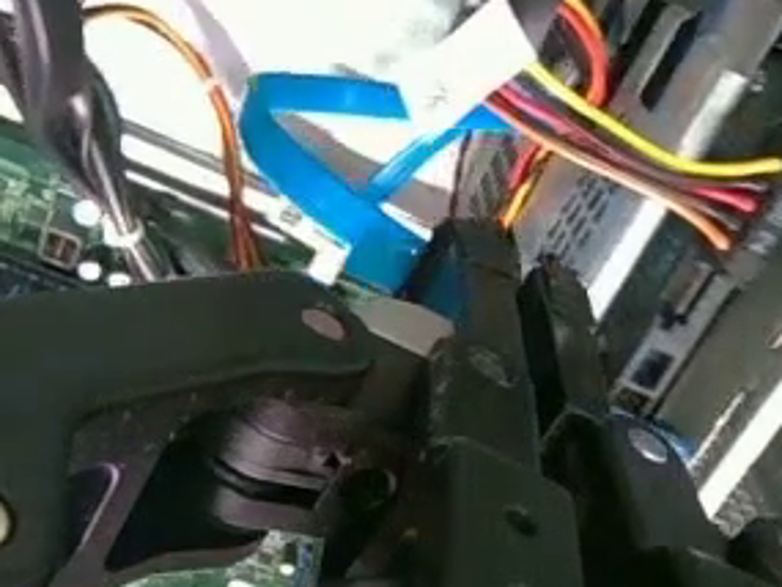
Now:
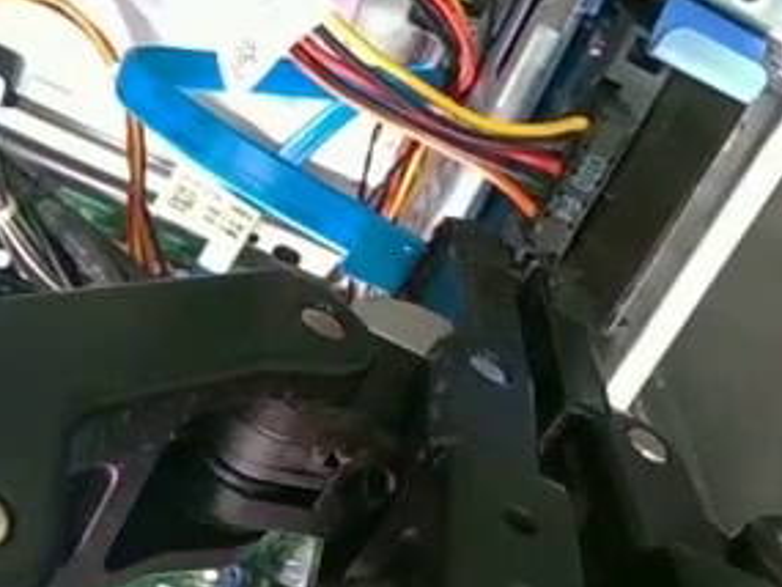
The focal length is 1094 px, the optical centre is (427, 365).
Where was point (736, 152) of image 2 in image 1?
out of view
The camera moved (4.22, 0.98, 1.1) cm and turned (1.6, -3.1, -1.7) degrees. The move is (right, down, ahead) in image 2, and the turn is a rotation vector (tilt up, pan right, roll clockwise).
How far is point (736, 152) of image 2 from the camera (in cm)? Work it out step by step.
Same point in image 1: out of view, so can't triangulate
Estimated depth: about 16.5 cm
